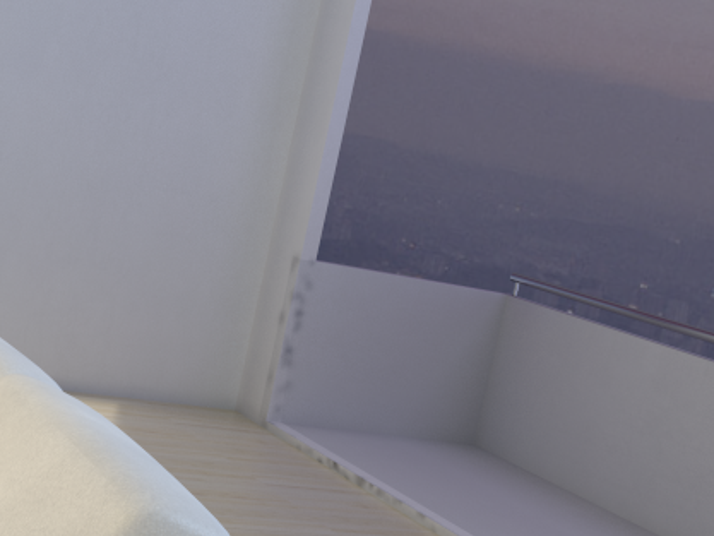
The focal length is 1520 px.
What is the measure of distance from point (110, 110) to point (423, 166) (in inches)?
152

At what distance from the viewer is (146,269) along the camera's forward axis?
22.0 feet

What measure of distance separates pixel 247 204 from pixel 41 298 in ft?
3.37

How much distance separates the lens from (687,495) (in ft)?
19.7

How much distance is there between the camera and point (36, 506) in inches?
71.7

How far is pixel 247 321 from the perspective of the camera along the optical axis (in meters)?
6.99

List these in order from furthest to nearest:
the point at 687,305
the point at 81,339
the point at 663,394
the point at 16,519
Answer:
the point at 687,305 > the point at 81,339 > the point at 663,394 > the point at 16,519

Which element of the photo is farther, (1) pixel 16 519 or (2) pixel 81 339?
(2) pixel 81 339

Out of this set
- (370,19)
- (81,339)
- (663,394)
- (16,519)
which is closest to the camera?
(16,519)

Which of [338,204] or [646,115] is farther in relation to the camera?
[338,204]

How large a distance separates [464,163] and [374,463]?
3992 mm

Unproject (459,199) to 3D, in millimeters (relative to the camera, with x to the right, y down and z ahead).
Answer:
(674, -447, 9975)

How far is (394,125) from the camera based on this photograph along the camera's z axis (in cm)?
1013

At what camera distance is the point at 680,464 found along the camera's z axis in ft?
19.9

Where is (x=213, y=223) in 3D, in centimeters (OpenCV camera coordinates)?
(-65, -20, 683)

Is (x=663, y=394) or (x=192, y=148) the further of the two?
(x=192, y=148)

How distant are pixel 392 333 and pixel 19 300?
169cm

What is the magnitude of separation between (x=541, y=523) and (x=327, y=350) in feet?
4.71

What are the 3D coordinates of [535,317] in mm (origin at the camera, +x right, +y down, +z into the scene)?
(826, 231, 7038)

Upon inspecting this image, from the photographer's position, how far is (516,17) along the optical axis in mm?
9848

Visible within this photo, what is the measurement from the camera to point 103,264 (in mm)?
6612

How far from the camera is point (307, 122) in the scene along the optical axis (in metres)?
6.83

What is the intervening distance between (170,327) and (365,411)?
0.98 m
